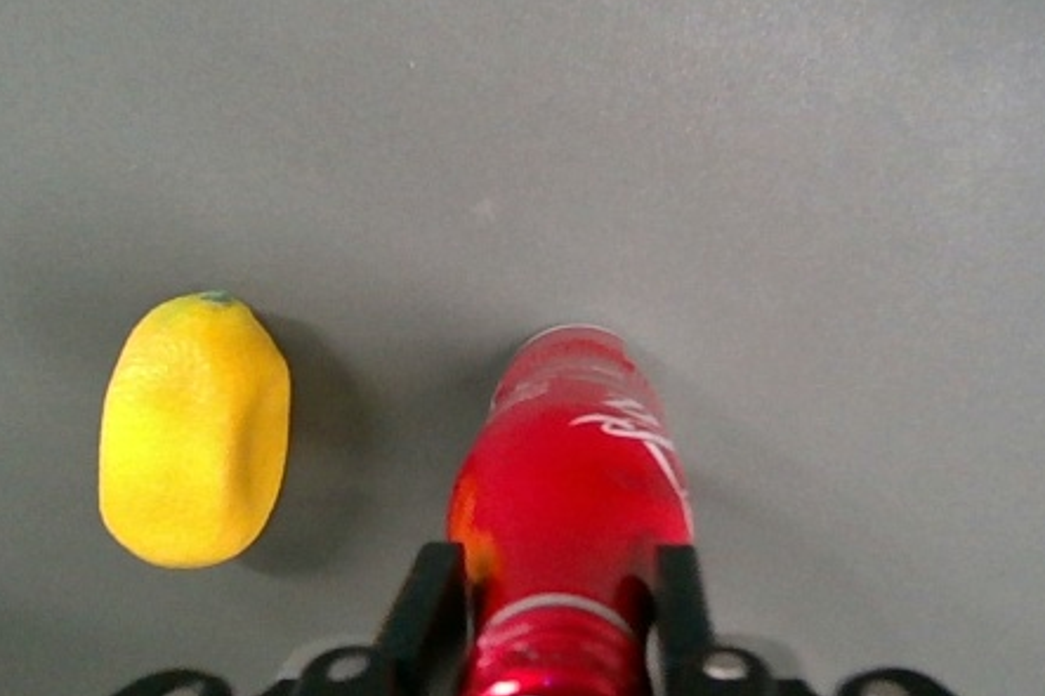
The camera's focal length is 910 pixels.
How broad is the lemon?

48 mm

Depth check: which is nearer the camera, the lemon or the coke bottle?

the coke bottle

The length of the lemon is what?

75 mm

